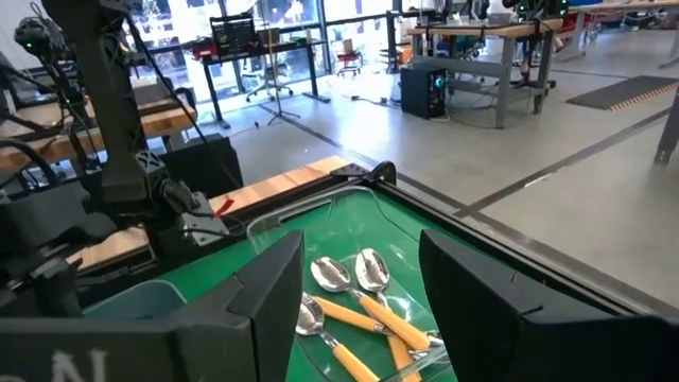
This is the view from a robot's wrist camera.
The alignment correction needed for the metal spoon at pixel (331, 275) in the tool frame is 18 mm left and 208 mm down.
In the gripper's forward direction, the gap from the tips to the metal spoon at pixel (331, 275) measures 286 mm.
